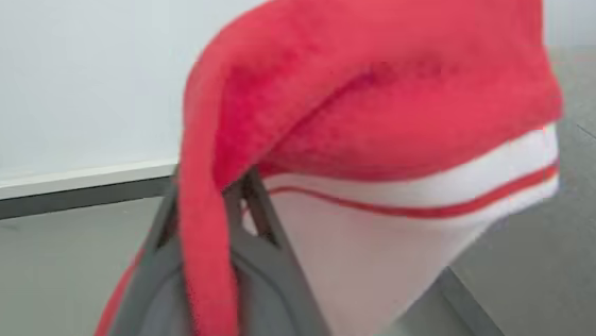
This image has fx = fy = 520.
Prompt: Tell me: the spot at pixel (572, 207) or the spot at pixel (55, 319), which is nearer the camera?
a) the spot at pixel (572, 207)
b) the spot at pixel (55, 319)
Response: a

Prompt: So how far away from us is the spot at pixel (582, 80) in this picture?
a) 31 centimeters
b) 56 centimeters
Response: b

Prompt: depth of the spot at pixel (92, 0)
a) 58 centimeters
b) 83 centimeters
Response: a

Prompt: How far into the scene is the spot at pixel (526, 291), counting from the camera?
a) 88 centimeters
b) 56 centimeters
Response: b

Prompt: Say the depth of the spot at pixel (33, 28).
a) 40 centimeters
b) 57 centimeters
Response: b

